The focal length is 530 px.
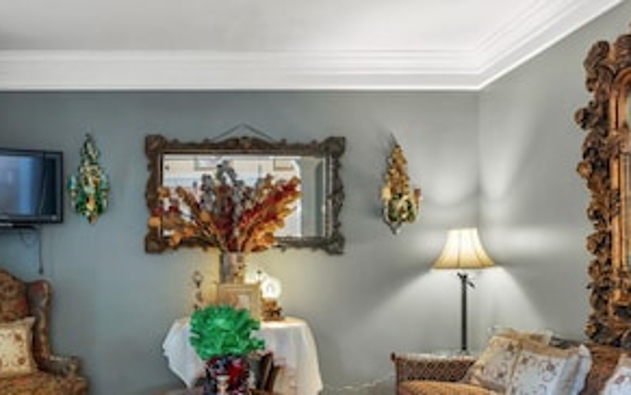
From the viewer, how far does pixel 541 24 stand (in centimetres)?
368

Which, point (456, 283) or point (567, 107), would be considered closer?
point (567, 107)

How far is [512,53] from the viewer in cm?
401

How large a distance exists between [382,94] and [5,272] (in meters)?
3.13

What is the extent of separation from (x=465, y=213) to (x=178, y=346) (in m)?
2.44

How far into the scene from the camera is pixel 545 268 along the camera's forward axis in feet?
11.9

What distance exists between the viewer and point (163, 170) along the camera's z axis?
13.0ft

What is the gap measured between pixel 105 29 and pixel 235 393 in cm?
262

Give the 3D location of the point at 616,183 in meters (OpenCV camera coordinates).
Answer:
(1.46, -0.05, 3.06)

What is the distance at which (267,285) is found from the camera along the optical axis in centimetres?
389

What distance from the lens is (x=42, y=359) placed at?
3290 mm

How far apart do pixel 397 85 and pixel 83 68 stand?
2414mm

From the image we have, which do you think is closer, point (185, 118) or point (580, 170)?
point (580, 170)

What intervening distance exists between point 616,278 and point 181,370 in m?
2.58

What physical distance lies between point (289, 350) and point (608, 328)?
1768 millimetres

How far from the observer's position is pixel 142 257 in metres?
3.91

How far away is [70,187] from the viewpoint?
3.83 meters

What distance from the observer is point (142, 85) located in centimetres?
398

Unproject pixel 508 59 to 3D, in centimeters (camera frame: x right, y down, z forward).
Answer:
(125, -92, 408)

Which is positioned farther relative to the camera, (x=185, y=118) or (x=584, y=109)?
(x=185, y=118)

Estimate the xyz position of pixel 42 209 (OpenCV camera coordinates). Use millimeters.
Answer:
(-2050, 88, 3663)
